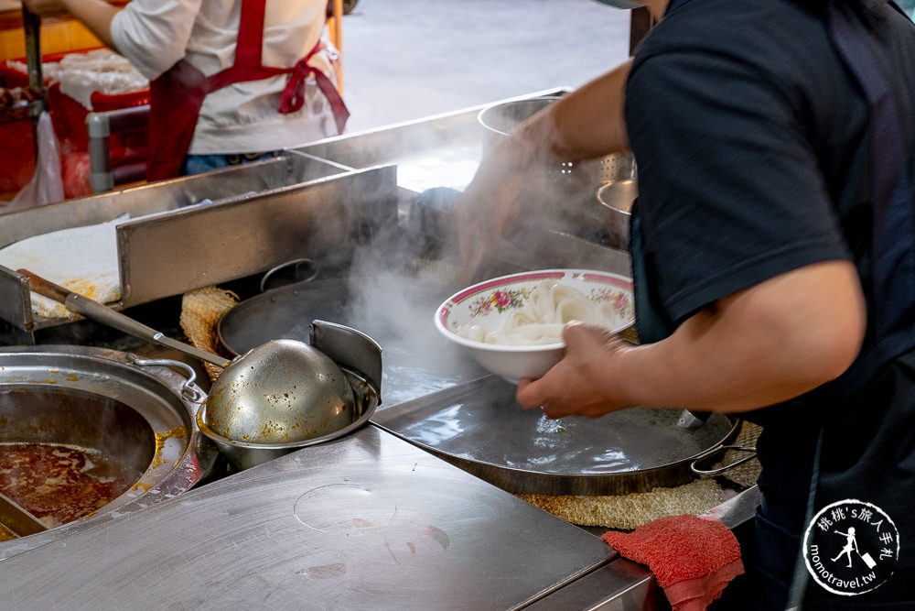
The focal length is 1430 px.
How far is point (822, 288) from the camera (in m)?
1.077
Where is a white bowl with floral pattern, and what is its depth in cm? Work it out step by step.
Location: (515, 299)
Edge pixels: (442, 333), (630, 293)
Apparent span = √((630 − 442)² + (333 − 293)²) = 192 px
Actual span ≈ 21.6 cm
Distance = focal length × actual span ÷ apparent span = 1430 × 21.6 ÷ 192 = 160.9 cm
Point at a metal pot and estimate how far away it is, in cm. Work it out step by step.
Location: (364, 314)
Edge pixels: (236, 305), (483, 371)
Apparent span = √((483 − 236)² + (371 − 305)²) = 256 px
Actual span ≈ 34.1 cm
Distance = focal length × actual span ÷ apparent span = 1430 × 34.1 ÷ 256 = 190.5 cm
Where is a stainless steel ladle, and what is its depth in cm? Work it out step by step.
Location: (245, 379)
Edge pixels: (20, 272), (352, 420)
Apparent span = √((352 − 20)² + (420 − 272)²) = 363 px
Actual span ≈ 35.7 cm
Distance = focal length × actual span ÷ apparent span = 1430 × 35.7 ÷ 363 = 140.6 cm
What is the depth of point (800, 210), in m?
1.076
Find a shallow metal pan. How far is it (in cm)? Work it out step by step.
Location: (555, 444)
Edge pixels: (371, 420), (728, 441)
Apparent span = √((728 − 371)² + (441 − 420)²) = 358 px
Actual span ≈ 39.5 cm
Distance = focal length × actual span ÷ apparent span = 1430 × 39.5 ÷ 358 = 157.8 cm
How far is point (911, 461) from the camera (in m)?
1.211
